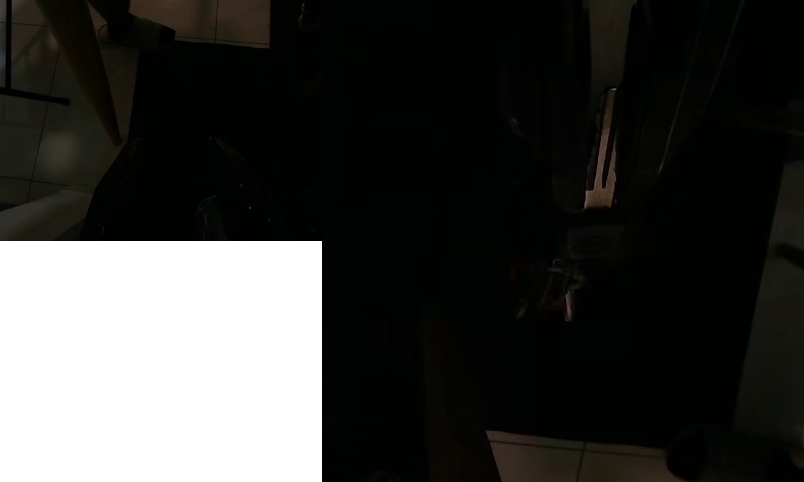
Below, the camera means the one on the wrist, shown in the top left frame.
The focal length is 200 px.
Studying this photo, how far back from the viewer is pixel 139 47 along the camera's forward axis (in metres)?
0.736

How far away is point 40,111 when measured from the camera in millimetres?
731

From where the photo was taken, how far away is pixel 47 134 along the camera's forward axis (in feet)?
2.343

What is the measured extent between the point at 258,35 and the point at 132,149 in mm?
830

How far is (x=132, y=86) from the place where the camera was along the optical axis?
72.7 cm

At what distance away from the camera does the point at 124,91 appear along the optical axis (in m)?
0.725

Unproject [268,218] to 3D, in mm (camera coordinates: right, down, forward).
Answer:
(32, 30, 61)

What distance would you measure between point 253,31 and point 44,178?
93.6cm

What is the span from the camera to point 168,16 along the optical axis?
2.537 ft

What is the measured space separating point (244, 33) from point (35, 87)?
0.825 meters

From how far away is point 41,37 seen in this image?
0.787 m

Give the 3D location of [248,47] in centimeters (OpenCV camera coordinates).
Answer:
(32.1, -27.9, 74.1)

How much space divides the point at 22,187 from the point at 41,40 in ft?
1.845

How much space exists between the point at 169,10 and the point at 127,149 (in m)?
0.822

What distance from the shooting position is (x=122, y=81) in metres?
0.732

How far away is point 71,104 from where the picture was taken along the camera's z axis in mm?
730

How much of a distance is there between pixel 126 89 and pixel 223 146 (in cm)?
67.0

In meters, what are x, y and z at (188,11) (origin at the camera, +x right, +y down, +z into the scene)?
(0.097, -0.432, 0.774)
